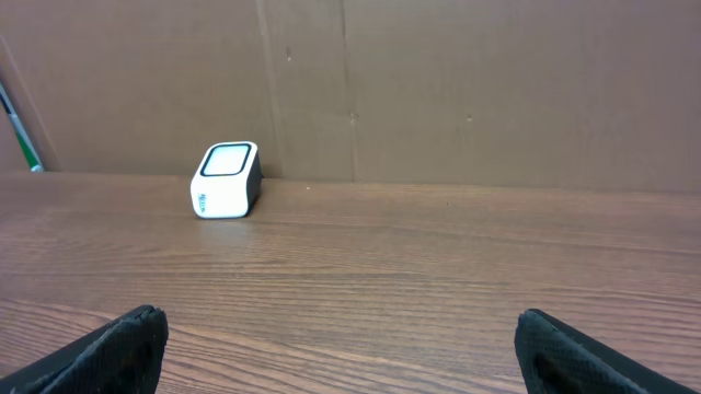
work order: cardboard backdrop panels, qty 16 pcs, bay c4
what depth is the point at (160, 79) at
Use inches. Format: JSON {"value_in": 27.1}
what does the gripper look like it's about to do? maybe reach for the small white object
closer to camera: the point at (661, 80) or the point at (288, 161)? Format: JSON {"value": "point at (661, 80)"}
Is the point at (314, 347) more in the foreground than the cardboard wall at (494, 89)? Format: JSON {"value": true}
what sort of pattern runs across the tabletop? brown wood grain
farther from camera: the point at (318, 317) or the point at (255, 134)? Format: JSON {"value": "point at (255, 134)"}
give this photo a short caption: small white device on a wooden table
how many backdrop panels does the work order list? 16 pcs
